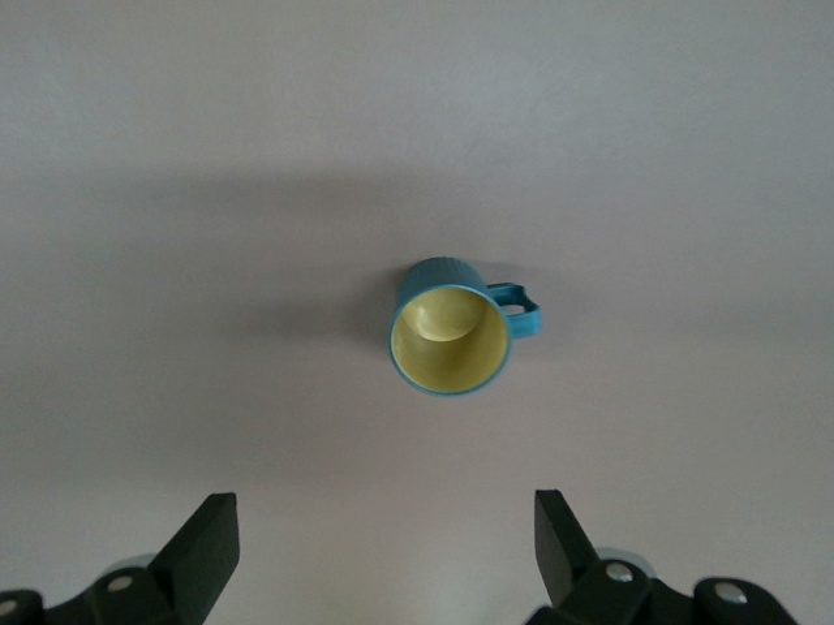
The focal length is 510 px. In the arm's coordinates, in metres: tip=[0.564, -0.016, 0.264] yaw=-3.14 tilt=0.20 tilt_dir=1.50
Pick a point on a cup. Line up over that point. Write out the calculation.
Cup: pixel (450, 341)
Spot straight below the gripper: (408, 284)
Error right in the image ≈ 0.035 m
Error up in the image ≈ -0.049 m
Image right, in the arm's axes = (cos(yaw), sin(yaw)) = (cos(-3.14), sin(-3.14)) = (-1.000, -0.002)
Image up, in the arm's axes = (-sin(yaw), cos(yaw)) = (0.002, -1.000)
Move = error right · image right + error up · image up = 0.035 · (-1.000, -0.002) + (-0.049) · (0.002, -1.000) = (-0.035, 0.049) m
Target = tip + move = (0.564, -0.016) + (-0.035, 0.049) = (0.529, 0.033) m
Length of the move = √((-0.035)² + 0.049²) = 0.060 m
Already lined up (within 0.02 m)? 0.060 ≥ 0.02, so no
